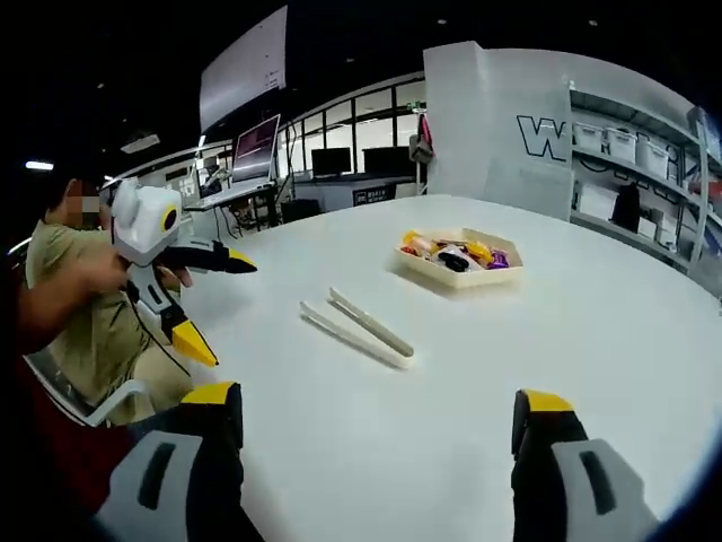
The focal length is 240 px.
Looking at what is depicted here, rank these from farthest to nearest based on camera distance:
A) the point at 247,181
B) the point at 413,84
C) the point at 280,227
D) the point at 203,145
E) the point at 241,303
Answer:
the point at 203,145
the point at 413,84
the point at 247,181
the point at 280,227
the point at 241,303

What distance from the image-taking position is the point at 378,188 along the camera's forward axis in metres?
2.364

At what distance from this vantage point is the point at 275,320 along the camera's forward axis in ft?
0.862

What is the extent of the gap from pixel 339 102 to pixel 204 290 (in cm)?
484.2

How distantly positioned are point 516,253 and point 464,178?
2.450m

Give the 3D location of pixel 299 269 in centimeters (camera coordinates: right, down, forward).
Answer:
(-12.8, -2.4, 38.5)

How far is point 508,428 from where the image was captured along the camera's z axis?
130 mm

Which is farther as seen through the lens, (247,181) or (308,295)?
(247,181)

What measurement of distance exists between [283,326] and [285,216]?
2.610 m

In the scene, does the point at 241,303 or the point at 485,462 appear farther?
the point at 241,303

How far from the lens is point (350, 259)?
16.34 inches

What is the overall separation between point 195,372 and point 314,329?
143 mm

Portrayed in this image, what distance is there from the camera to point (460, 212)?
0.755m

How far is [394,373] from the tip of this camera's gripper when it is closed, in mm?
68

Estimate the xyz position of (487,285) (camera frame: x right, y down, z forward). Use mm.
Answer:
(162, 2, 317)

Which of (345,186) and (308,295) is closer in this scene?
(308,295)

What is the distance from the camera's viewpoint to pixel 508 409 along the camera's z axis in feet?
0.476

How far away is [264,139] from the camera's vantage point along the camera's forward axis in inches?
25.45

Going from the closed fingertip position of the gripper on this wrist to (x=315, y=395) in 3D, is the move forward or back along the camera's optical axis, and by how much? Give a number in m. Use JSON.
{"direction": "forward", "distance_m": 0.044}

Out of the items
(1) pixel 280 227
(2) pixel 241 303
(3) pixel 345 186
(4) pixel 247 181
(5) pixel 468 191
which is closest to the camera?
(2) pixel 241 303

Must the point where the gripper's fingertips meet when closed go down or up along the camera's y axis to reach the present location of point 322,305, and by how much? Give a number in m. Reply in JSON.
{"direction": "up", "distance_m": 0.028}

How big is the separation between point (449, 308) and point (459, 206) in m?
0.742

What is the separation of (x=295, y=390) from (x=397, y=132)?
4055 millimetres

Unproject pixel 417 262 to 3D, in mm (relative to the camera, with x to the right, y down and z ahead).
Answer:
(59, -29, 325)

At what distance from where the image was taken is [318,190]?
2.471m

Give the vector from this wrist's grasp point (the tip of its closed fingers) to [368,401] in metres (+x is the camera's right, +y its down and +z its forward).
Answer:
(-0.017, 0.035, 0.039)

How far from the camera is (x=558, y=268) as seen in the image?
1.182ft
